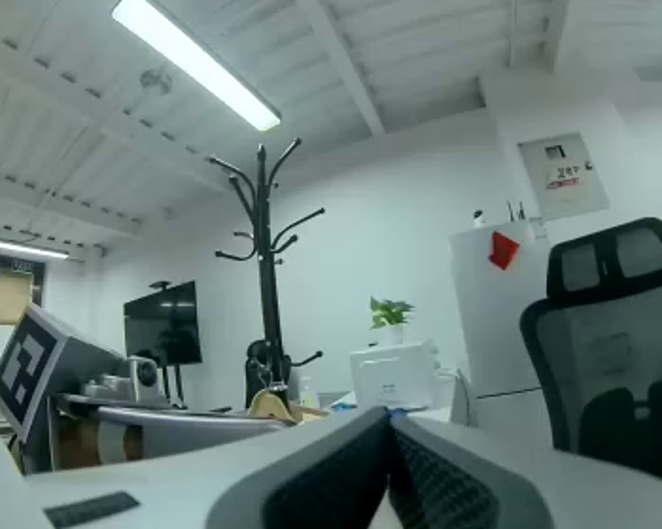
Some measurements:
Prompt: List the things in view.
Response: There is a coat stand, a screen, a potted plant, a mesh-backed chair, a white cabinet or fridge, a wall panel, ceiling lights, a box with a black-and-white marker and gripper fingers.

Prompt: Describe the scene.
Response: This is an office-like room with white walls and a white beamed ceiling lit by long lights. A black coat stand rises near the middle, with a dark screen on a stand to the left and a mesh-backed chair to the right. Dark gripper fingers reach in from the bottom over a pale surface, and a potted plant sits further back.

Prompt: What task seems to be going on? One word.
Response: Unclear

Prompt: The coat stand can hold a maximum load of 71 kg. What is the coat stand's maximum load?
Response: The coat stand's maximum load is 71 kg.

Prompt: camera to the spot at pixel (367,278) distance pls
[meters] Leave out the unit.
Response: 2.06

